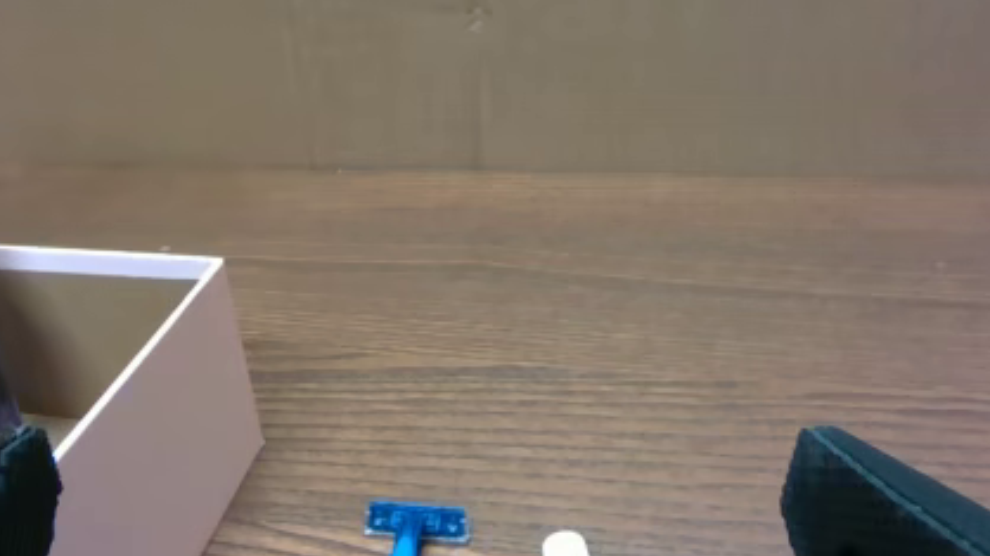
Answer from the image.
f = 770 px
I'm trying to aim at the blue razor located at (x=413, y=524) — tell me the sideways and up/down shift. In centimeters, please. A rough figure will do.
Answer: Right: 0 centimeters, down: 18 centimeters
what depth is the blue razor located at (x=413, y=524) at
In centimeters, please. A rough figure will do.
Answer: About 31 centimeters
